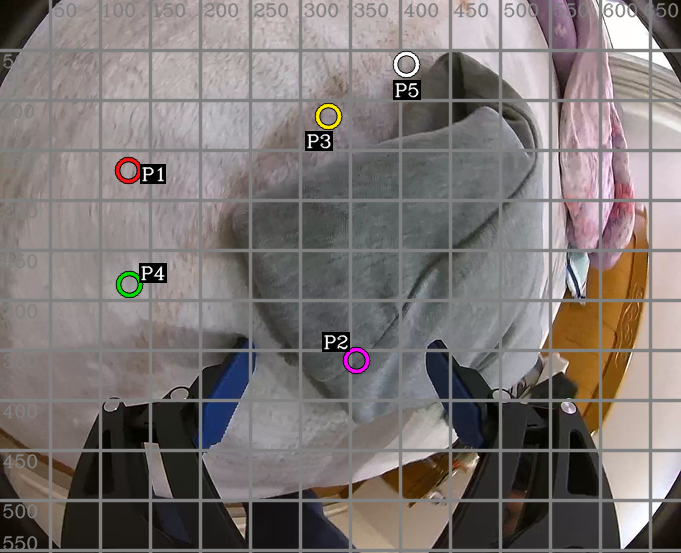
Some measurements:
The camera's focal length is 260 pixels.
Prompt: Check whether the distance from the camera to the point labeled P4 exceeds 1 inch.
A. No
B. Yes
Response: B

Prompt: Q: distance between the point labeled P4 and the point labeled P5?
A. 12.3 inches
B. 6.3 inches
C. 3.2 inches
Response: B

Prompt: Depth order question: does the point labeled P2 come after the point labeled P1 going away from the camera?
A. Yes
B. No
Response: A

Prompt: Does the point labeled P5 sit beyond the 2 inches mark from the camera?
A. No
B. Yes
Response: B

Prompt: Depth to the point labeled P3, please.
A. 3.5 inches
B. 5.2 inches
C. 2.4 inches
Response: A

